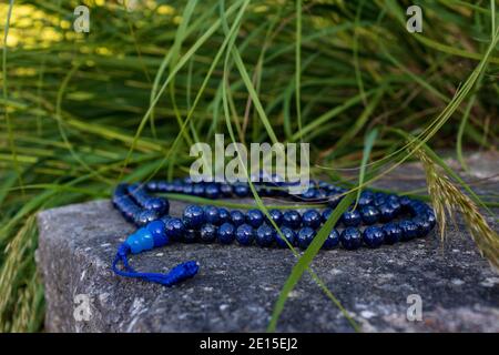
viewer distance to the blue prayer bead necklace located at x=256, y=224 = 419 mm
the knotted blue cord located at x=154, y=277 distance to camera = 360 mm
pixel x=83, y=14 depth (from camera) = 521 mm
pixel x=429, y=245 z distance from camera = 392 mm
